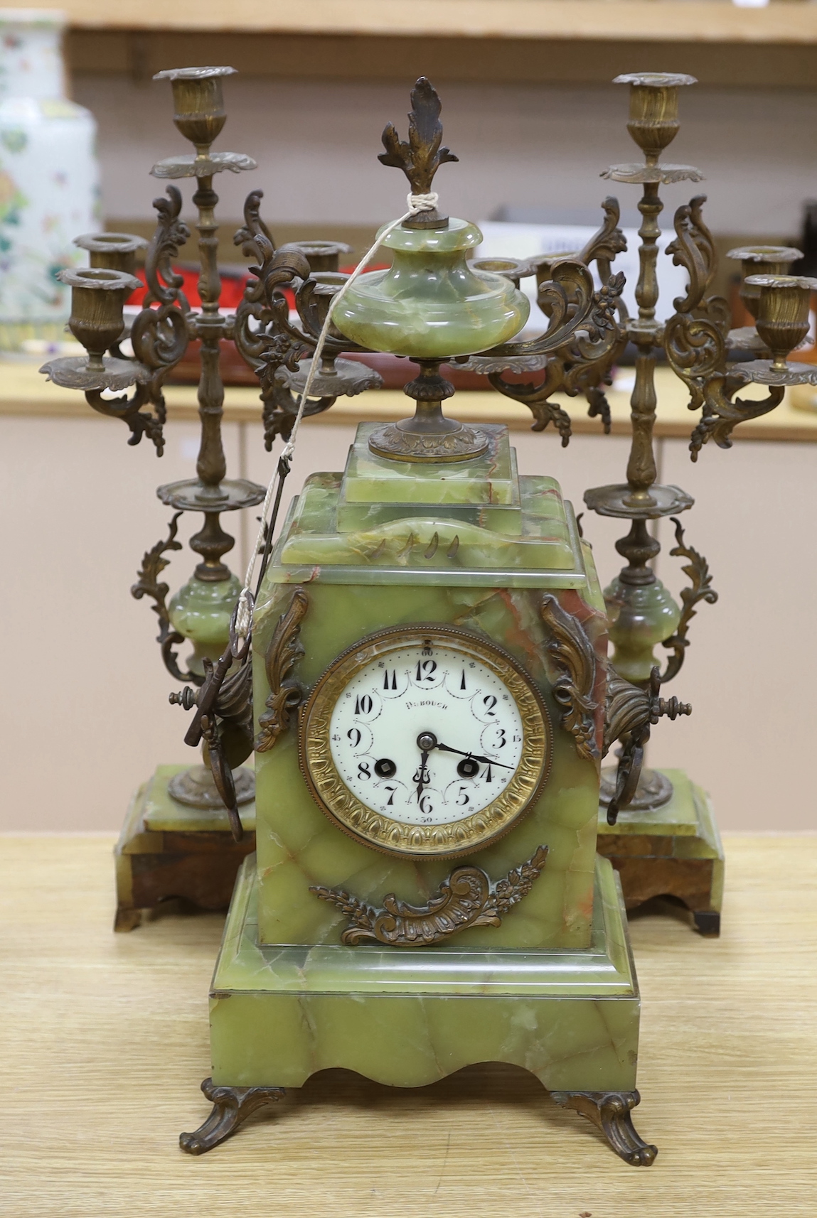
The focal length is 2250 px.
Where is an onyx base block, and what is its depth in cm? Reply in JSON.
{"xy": [426, 1018], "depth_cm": 100.9}
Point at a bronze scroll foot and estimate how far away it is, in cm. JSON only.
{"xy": [227, 1113], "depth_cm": 101.2}
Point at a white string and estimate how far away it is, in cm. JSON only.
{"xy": [301, 406], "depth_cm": 100.4}
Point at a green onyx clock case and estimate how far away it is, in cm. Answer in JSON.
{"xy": [427, 801], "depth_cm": 100.0}
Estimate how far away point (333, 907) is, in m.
1.018
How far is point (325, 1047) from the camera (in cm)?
101.4
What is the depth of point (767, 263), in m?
1.102
